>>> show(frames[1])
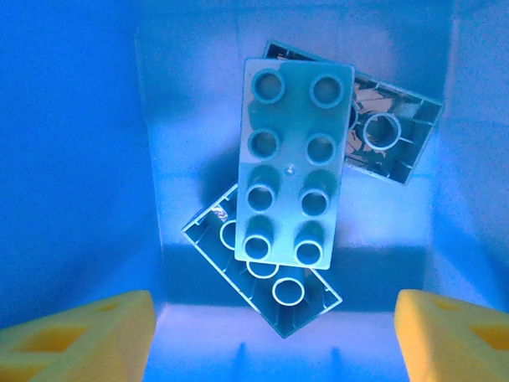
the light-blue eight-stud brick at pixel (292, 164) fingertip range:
42 millimeters
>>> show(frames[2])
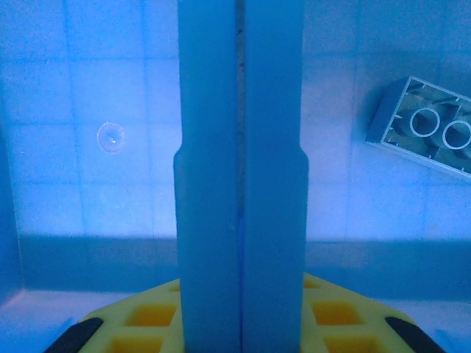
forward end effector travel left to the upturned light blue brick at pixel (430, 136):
61 millimeters
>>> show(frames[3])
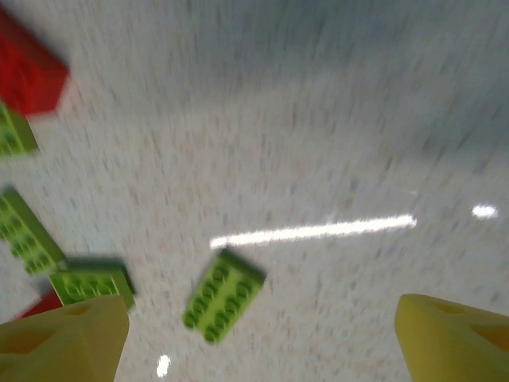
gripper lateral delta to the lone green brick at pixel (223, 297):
left by 21 millimeters
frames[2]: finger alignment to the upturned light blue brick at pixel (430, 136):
right by 89 millimeters, then up by 31 millimeters
